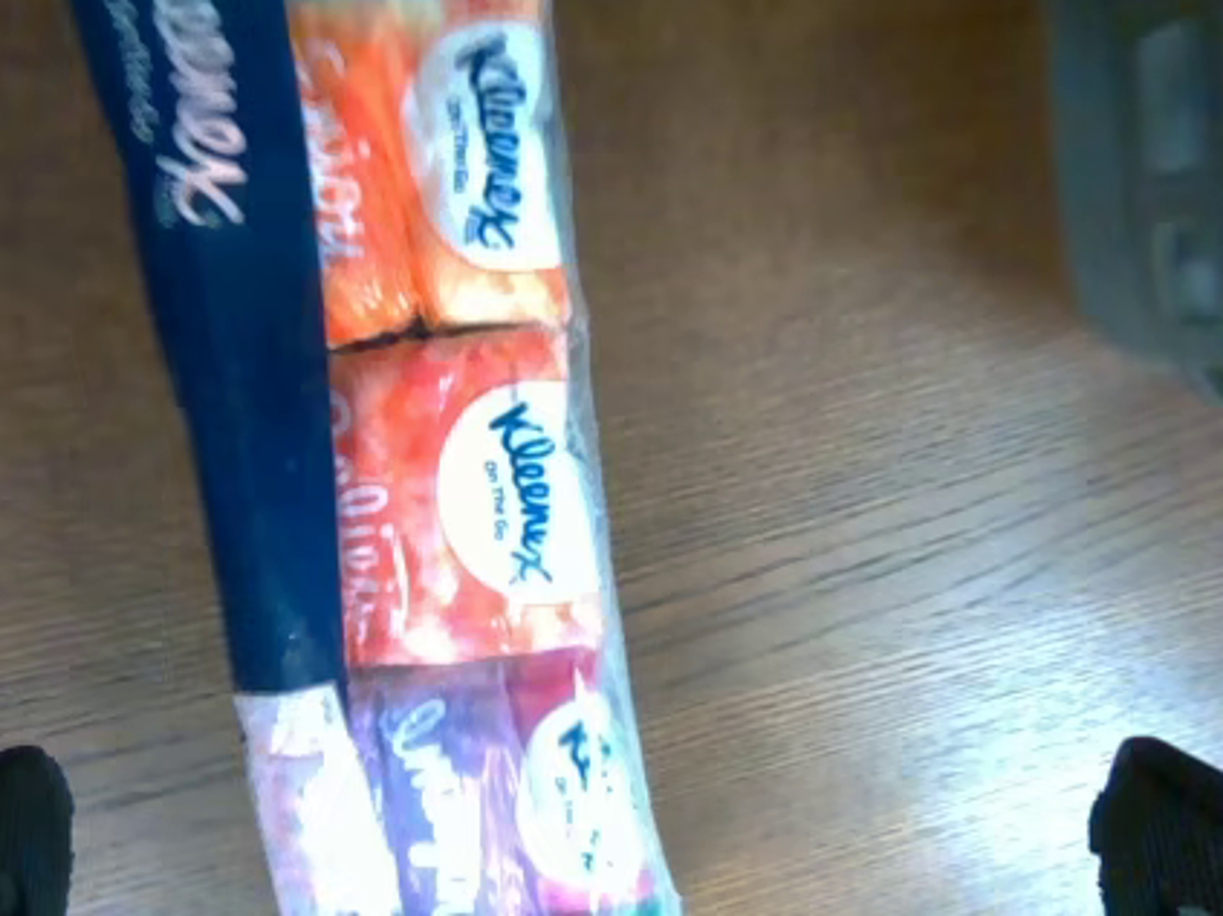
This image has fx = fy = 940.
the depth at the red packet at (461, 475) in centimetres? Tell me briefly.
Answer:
In this image, the depth of the red packet at (461, 475) is roughly 15.1 centimetres.
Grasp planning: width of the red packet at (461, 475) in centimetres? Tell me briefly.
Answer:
The width of the red packet at (461, 475) is 3.9 centimetres.
